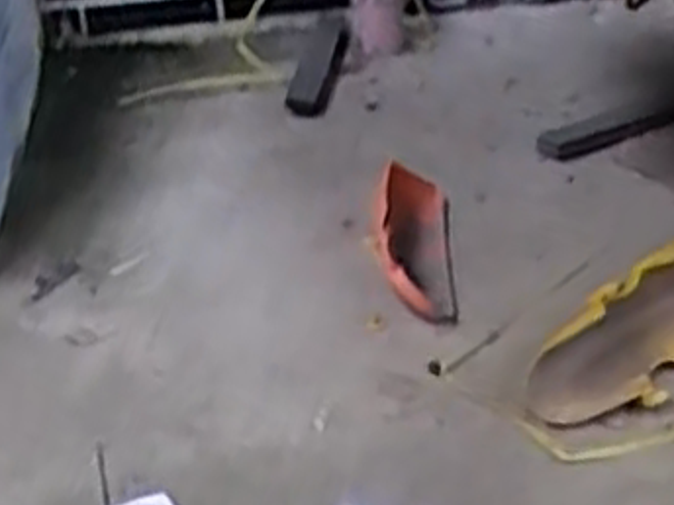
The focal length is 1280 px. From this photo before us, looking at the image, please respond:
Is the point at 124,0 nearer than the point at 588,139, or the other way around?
the point at 588,139

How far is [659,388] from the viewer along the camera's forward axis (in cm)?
120.1

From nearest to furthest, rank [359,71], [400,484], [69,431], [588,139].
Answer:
[400,484]
[69,431]
[588,139]
[359,71]

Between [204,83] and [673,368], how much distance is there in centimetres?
94.9

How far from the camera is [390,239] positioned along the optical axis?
149.3 centimetres

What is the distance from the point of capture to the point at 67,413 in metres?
1.375

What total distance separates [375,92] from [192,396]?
59.8cm

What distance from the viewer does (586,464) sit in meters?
1.205

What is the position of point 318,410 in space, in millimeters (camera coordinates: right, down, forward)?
(-18, 158, 1292)

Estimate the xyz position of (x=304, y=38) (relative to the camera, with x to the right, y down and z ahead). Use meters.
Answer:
(-0.048, -0.322, 1.929)

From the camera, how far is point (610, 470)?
1.193 meters

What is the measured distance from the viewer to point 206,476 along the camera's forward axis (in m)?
1.261

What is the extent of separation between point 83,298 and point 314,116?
456 millimetres

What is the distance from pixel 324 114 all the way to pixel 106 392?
57.1cm

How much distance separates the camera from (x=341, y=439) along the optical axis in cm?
126.4

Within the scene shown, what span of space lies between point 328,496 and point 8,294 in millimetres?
524

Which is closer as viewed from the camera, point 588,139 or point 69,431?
point 69,431

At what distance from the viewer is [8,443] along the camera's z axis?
1.323 meters

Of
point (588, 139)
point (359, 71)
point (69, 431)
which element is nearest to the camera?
point (69, 431)

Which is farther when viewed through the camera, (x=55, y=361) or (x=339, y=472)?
(x=55, y=361)

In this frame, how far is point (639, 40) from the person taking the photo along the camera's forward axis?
72.42 inches

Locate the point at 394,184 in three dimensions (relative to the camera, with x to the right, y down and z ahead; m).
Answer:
(0.072, -0.084, 1.589)

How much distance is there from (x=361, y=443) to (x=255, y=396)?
136 millimetres
